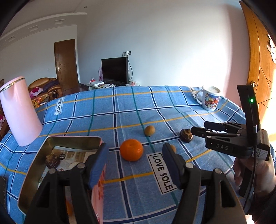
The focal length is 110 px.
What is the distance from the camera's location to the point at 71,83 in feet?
11.508

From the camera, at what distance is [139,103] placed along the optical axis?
0.391 meters

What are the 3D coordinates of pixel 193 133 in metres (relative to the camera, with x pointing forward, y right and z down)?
(0.194, 0.123, 0.033)

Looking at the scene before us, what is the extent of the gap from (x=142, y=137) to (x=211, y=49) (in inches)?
45.67

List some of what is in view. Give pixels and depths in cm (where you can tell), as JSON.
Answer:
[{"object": "printed mug", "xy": [209, 98], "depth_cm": 35.9}, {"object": "orange", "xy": [131, 149], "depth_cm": 19.0}, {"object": "open pink tin box", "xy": [57, 165], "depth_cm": 16.3}, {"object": "tall pink container", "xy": [19, 112]}, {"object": "wooden door", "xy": [258, 69]}]

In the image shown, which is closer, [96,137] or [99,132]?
[96,137]

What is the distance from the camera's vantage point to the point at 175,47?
3.189 ft

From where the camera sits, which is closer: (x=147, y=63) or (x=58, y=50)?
(x=147, y=63)

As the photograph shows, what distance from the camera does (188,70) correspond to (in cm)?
100.7

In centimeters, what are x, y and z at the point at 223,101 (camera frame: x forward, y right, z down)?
(37.8, 43.2, -8.0)

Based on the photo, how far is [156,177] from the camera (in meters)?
0.167

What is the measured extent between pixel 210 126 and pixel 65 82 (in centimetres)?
445.8

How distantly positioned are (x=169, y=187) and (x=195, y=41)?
1284mm

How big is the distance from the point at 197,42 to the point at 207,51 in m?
0.144

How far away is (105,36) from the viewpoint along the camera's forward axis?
5.596 ft

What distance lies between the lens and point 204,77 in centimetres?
91.1

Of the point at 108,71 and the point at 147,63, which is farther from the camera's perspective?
the point at 108,71

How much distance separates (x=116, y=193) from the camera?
0.460 feet
